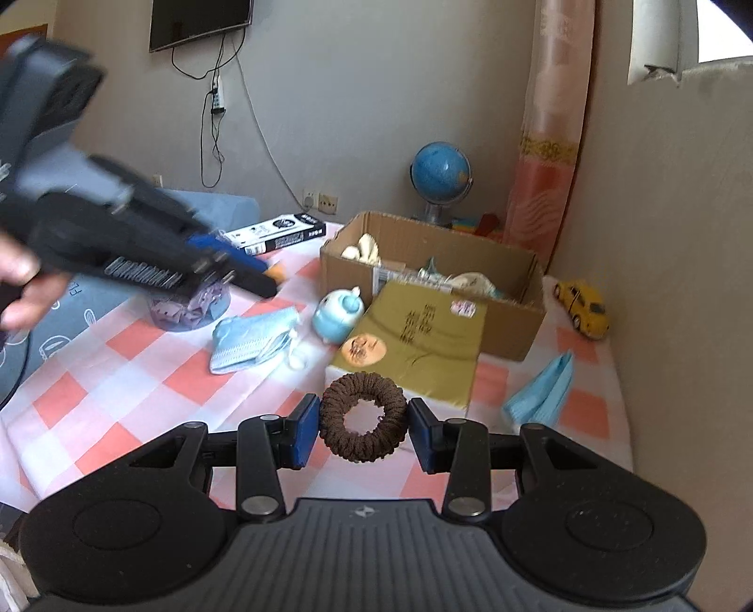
**Question:** Sorting the blue globe near 440,171 and the brown fuzzy hair scrunchie near 343,394 by pixel row counted from the top, smallest first, which ends up first in the list: the blue globe near 440,171 or the brown fuzzy hair scrunchie near 343,394?
**Answer:** the blue globe

**Question:** With two side-by-side cameras at this spot, which would have the smaller pixel offset between views: the blue globe near 440,171 or the yellow toy car near 584,304?
**Answer:** the blue globe

**Question:** To swap the places of the brown fuzzy hair scrunchie near 343,394 and the yellow toy car near 584,304, which way in the image must the yellow toy car near 584,304 move, left or right?
**Answer:** left

**Question:** For someone standing across from the camera and looking straight back at it, is the yellow toy car near 584,304 to the right or left of the blue face mask near 244,341?
**Answer:** left

**Question:** Cropping away the half of the image without the blue face mask near 244,341, which half would be kept, right or left?
**Answer:** left

**Question:** Moving straight from the camera at a steady speed, which of the brown fuzzy hair scrunchie near 343,394 or the yellow toy car near 584,304 would be reached sooner?
**Answer:** the brown fuzzy hair scrunchie

